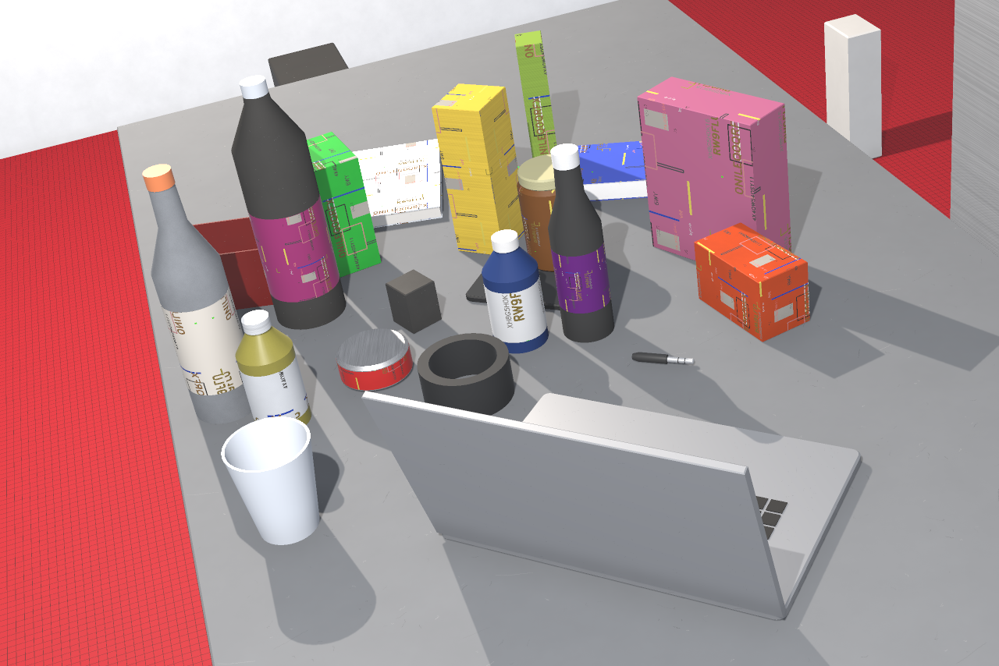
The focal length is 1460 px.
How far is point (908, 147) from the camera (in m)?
3.949
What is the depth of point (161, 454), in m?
3.261
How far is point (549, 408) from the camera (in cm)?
155.1
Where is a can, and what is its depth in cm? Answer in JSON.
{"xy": [374, 359], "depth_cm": 163.9}
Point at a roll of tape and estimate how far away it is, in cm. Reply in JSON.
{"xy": [466, 363], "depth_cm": 163.8}
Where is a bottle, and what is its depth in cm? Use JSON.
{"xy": [578, 253], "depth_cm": 160.4}
